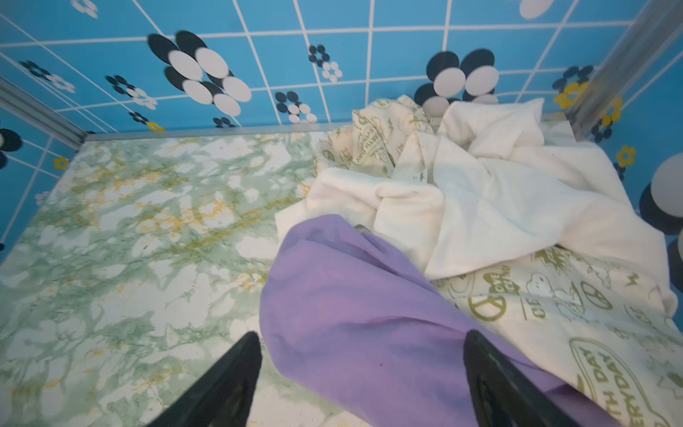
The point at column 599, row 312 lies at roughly 222 millimeters from the camera.
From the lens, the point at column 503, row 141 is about 360 millimeters away.
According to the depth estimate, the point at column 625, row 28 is 350 millimeters from the camera.
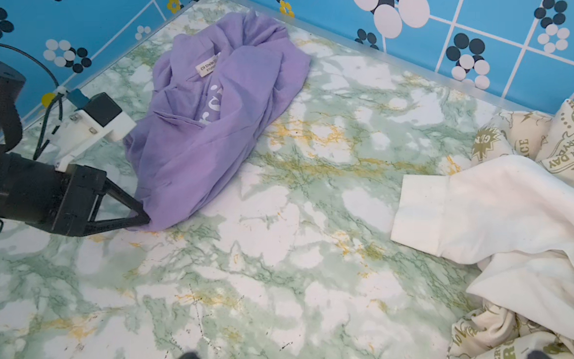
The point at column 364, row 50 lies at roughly 581 millimeters from the camera.
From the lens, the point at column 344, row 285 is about 369 millimeters away.
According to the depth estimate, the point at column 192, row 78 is 557 millimeters from the camera.
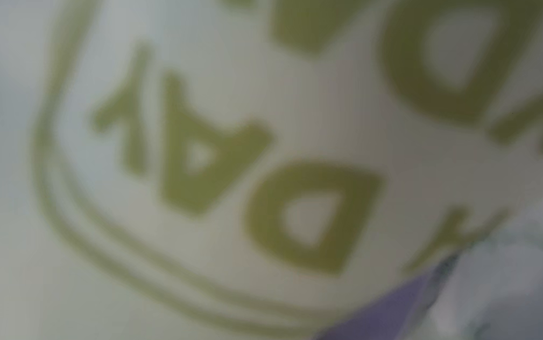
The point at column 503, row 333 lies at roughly 80 millimeters from the camera.
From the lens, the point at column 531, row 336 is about 75 millimeters away.
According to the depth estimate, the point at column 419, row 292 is 93 millimeters from the camera.
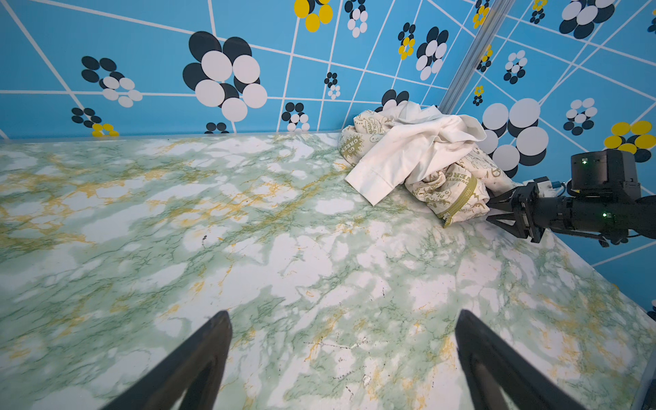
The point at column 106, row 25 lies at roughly 370 millimeters from the camera.
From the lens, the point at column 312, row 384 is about 263 millimeters away.
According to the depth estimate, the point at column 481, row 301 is 400 millimeters from the camera.
